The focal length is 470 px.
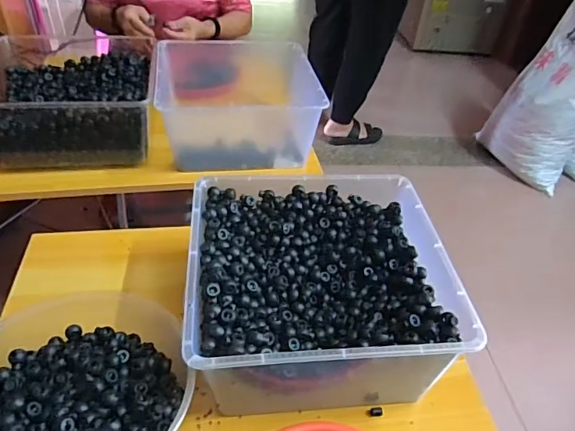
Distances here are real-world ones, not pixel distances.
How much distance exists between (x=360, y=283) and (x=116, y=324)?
32.5 cm

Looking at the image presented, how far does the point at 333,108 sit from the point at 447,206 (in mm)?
554

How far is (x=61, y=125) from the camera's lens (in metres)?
0.807

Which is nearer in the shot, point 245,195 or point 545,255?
point 245,195

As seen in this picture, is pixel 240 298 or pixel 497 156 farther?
pixel 497 156

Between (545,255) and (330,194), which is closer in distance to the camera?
(330,194)

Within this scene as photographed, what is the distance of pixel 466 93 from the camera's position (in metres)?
2.569

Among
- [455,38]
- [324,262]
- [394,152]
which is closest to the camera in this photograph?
[324,262]

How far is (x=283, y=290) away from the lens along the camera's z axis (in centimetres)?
57.1

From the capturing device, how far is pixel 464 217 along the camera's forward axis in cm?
172.2

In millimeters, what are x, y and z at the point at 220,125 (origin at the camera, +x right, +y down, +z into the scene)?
(-132, -178, 954)

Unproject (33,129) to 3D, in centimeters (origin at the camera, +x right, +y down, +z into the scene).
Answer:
(-42.1, -14.1, 80.8)

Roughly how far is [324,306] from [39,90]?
2.320 ft

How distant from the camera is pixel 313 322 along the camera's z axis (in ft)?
1.799

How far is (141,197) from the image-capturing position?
56.61 inches

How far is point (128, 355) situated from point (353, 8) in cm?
139.2

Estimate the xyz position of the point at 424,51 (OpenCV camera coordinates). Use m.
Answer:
(0.694, -0.828, 2.430)

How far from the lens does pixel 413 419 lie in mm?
544

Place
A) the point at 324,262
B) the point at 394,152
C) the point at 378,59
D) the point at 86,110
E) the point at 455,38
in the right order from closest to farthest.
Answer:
the point at 324,262
the point at 86,110
the point at 378,59
the point at 394,152
the point at 455,38

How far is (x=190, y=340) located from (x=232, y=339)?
5.1 centimetres

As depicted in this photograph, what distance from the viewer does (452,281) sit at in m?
0.526

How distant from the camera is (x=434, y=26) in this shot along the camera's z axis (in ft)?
7.627

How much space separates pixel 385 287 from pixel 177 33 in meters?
0.888
